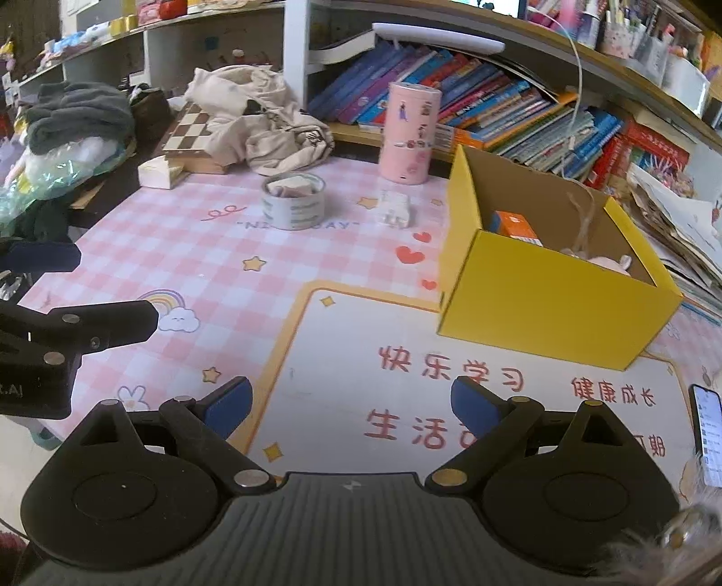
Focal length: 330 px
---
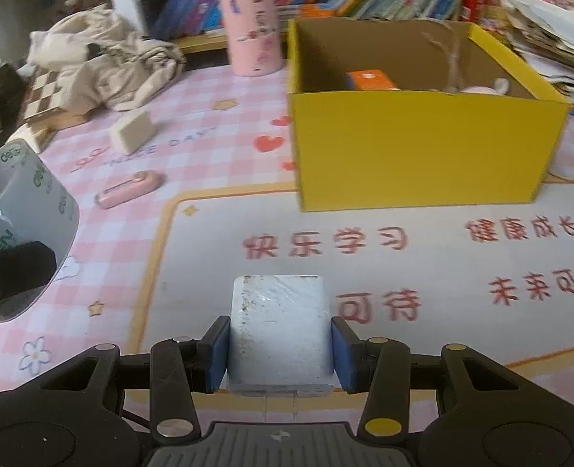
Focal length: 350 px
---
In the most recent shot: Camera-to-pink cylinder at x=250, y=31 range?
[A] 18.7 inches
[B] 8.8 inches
A
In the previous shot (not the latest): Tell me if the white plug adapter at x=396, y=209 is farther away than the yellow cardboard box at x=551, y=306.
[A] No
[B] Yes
B
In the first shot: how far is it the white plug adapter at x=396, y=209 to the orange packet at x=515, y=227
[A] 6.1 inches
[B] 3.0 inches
A
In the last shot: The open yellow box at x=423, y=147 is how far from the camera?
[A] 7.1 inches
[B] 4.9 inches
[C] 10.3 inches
C
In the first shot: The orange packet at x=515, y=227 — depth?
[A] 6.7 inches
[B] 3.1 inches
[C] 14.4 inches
C
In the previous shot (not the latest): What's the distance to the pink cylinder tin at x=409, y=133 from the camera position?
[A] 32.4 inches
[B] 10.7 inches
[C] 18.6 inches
C
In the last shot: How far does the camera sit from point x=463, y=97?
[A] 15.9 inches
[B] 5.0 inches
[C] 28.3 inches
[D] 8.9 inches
D
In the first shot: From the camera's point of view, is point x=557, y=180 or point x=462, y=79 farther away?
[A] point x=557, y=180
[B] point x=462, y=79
B
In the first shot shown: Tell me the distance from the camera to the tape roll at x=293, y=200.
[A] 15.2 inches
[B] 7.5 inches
A
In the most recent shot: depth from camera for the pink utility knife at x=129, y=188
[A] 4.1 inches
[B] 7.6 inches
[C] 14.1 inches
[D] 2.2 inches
C
